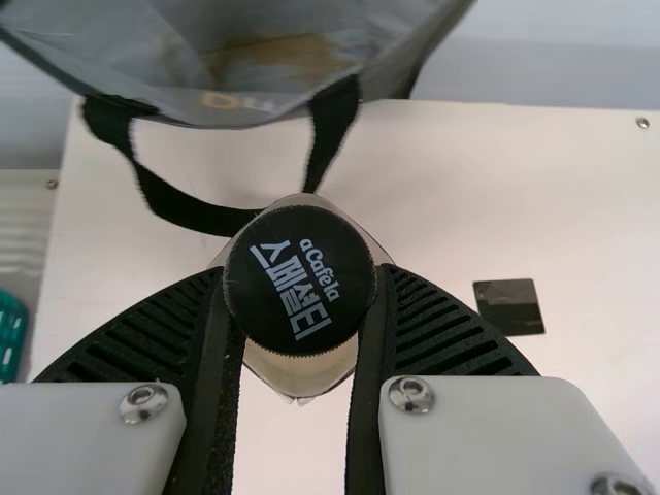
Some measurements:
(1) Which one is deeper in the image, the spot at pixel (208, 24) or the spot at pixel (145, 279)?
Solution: The spot at pixel (208, 24).
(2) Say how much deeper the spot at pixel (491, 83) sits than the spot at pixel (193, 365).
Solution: 59.1 cm.
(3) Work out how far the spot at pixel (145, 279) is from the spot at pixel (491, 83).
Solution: 62.3 cm.
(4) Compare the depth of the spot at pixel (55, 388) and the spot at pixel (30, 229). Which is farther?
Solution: The spot at pixel (30, 229).
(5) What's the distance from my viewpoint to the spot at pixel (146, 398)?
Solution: 6.8 cm.
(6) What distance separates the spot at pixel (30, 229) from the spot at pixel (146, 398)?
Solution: 50.7 cm.
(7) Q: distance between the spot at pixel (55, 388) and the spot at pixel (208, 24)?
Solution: 45.0 cm.
